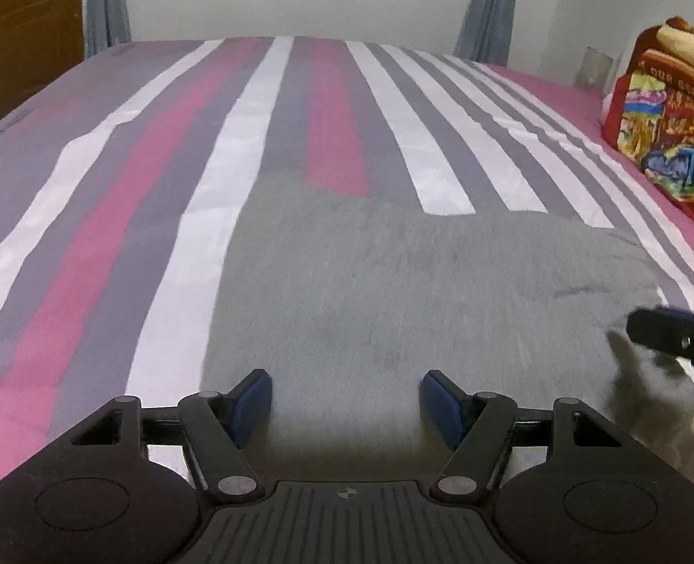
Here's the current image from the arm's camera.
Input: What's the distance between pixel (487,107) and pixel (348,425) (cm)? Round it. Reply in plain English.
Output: Measured in 3D, the distance from pixel (487,107) to pixel (348,425) is 64 centimeters.
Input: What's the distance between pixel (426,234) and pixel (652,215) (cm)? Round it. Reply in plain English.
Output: Measured in 3D, the distance from pixel (426,234) to pixel (652,215) is 47 centimeters.
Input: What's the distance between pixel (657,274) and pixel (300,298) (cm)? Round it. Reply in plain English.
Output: Measured in 3D, the distance from pixel (657,274) to pixel (300,298) is 39 centimeters.
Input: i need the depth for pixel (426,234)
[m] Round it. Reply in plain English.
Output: From the lens, pixel (426,234) is about 0.22 meters away.
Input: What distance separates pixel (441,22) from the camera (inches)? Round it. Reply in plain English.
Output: Relative to the camera, pixel (441,22) sits at a depth of 57 inches.
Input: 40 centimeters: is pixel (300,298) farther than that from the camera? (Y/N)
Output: N
